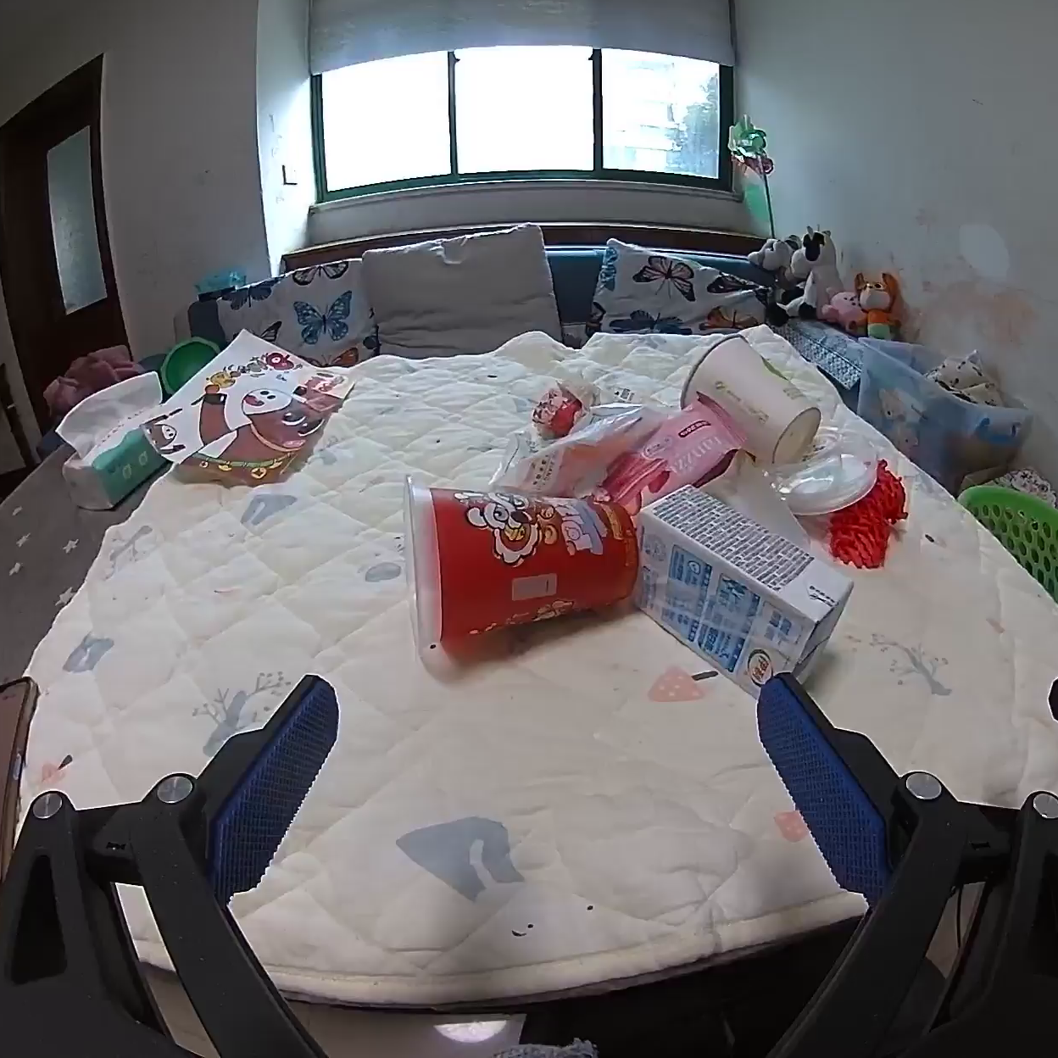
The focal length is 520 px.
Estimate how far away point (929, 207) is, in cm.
95.7
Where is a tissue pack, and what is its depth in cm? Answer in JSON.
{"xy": [114, 459], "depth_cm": 40.3}
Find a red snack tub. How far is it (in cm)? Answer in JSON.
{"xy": [495, 558], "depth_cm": 23.6}
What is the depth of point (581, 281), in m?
1.61
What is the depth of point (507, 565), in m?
0.24
